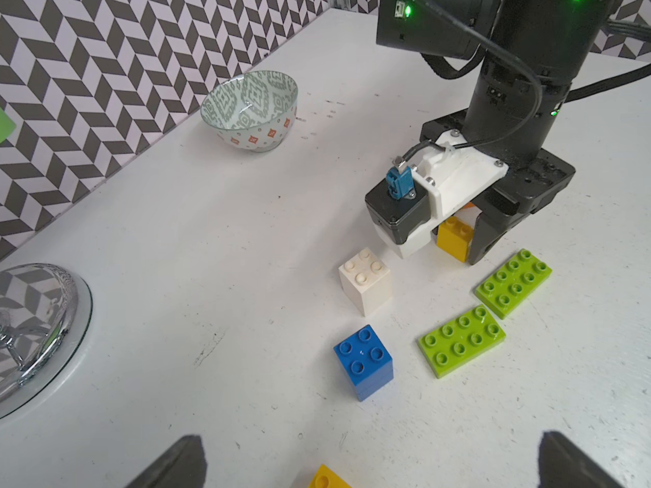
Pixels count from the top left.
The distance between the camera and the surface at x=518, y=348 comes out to 26.1 cm.
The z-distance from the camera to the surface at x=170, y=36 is 47.1 cm.
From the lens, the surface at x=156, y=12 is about 44.9 cm away.
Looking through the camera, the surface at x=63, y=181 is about 43.1 cm away.
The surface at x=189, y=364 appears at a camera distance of 29.6 cm.
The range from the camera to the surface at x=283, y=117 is 39.2 cm.
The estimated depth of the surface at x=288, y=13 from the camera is 62.0 cm.
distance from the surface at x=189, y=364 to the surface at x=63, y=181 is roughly 28.8 cm
